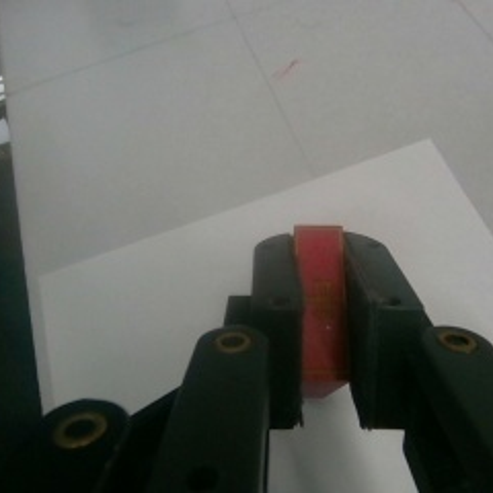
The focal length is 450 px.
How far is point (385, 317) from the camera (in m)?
0.075
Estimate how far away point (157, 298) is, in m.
0.147
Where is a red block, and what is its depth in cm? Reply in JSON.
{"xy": [317, 241], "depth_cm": 10.4}
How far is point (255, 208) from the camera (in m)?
0.158
